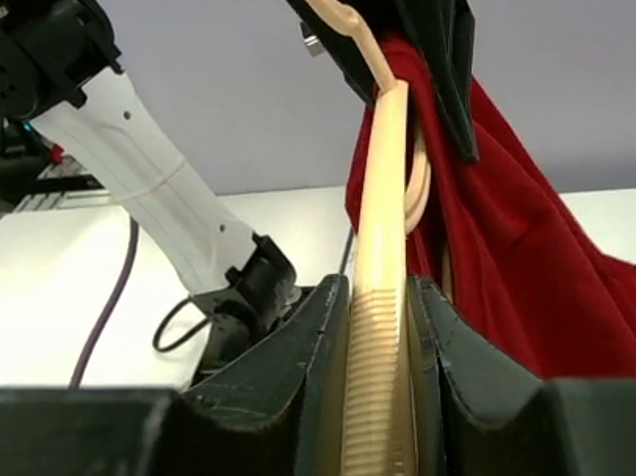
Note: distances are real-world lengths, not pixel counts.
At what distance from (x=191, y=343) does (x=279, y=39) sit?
0.358m

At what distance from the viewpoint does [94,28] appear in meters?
0.430

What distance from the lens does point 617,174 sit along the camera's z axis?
734mm

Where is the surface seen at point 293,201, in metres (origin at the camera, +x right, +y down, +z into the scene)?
(-0.031, -0.051, 0.847)

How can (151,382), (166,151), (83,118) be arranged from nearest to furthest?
1. (83,118)
2. (166,151)
3. (151,382)

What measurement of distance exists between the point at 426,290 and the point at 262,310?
426 mm

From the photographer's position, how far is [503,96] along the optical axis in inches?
27.47

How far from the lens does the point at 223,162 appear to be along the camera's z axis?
861 millimetres

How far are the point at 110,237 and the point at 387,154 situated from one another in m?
0.805

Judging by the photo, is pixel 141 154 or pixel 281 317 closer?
pixel 141 154

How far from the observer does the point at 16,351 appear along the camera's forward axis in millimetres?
773

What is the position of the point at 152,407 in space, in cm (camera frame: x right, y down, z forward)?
(-0.9, 0.9, 3.5)

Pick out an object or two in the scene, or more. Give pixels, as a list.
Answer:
- hanger (384, 173)

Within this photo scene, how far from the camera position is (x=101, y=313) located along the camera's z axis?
77.6 cm

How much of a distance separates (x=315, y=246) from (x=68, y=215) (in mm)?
442

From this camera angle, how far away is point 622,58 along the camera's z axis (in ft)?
2.080

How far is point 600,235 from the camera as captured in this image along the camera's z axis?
0.658 m

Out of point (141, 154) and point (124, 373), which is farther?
point (124, 373)
